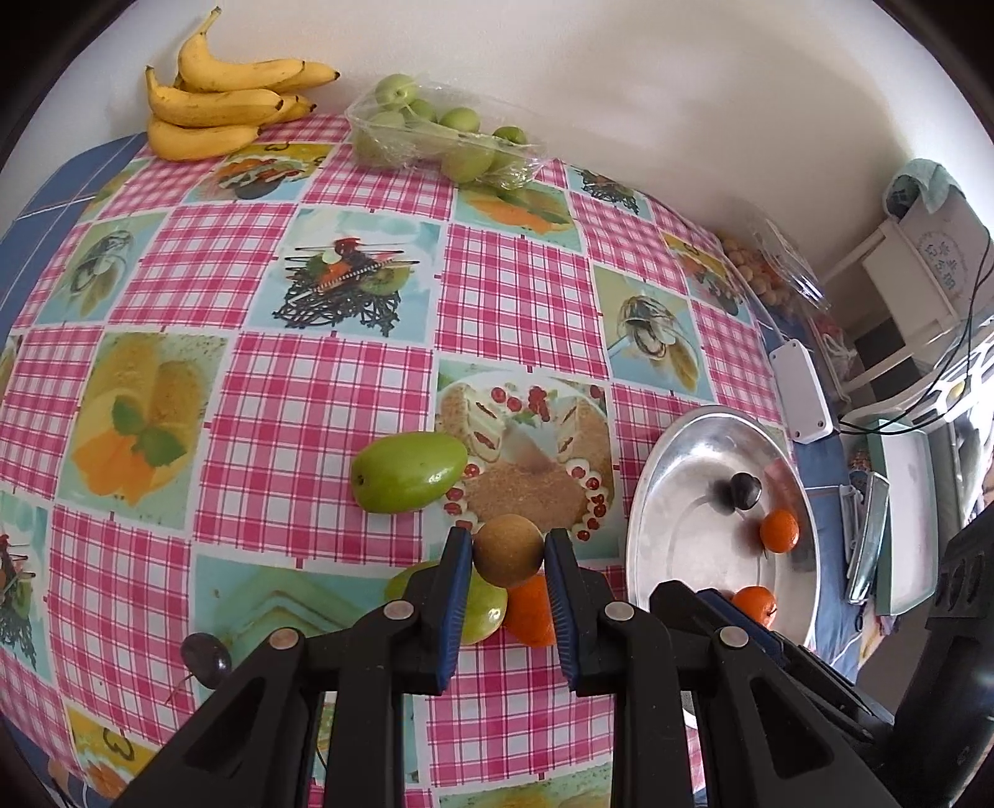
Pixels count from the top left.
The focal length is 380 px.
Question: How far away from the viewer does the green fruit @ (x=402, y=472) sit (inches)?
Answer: 6.3

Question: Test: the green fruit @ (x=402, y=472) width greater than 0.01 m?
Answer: yep

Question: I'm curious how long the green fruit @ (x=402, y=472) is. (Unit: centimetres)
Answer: 5.6

